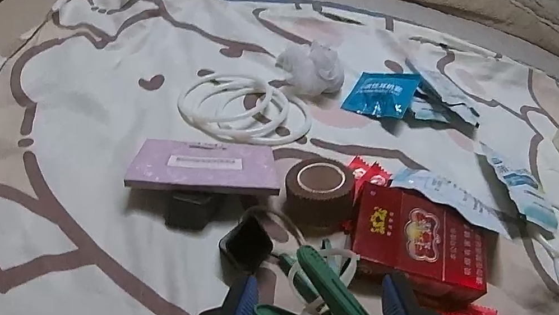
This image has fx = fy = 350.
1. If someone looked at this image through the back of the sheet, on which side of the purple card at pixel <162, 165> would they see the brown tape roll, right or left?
left
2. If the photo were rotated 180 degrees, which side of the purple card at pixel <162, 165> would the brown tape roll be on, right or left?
left
